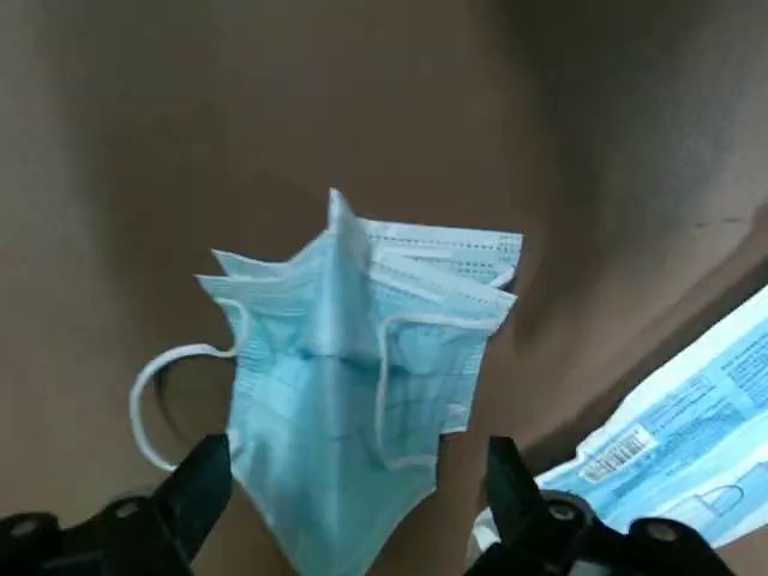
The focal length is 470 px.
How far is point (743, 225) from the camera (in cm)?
17.4
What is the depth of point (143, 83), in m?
0.135
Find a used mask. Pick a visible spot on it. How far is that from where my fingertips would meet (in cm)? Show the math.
Where the fingertips would meet: at (361, 445), depth: about 15.6 cm
Used mask: at (358, 345), depth: about 16.5 cm
Forward = object depth - fingertip depth = 16.5 - 15.6 = 0.9 cm
Right of the fingertips: about -0.2 cm
Down from the fingertips: about -3.3 cm
Straight-line distance = sqrt(forward^2 + right^2 + down^2) = sqrt(0.9^2 + (-0.2)^2 + (-3.3)^2) = 3.4 cm
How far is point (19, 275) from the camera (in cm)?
15.6
